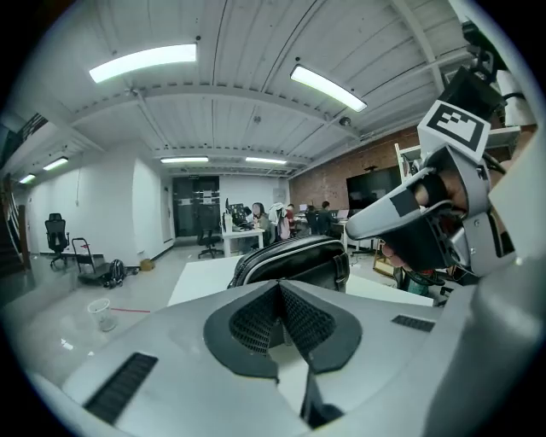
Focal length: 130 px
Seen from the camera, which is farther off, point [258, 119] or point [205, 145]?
point [205, 145]
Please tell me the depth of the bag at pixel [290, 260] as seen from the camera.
0.18 meters
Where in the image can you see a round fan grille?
no round fan grille in view
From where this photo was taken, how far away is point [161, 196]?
3.01 meters
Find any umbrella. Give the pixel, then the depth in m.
not in frame
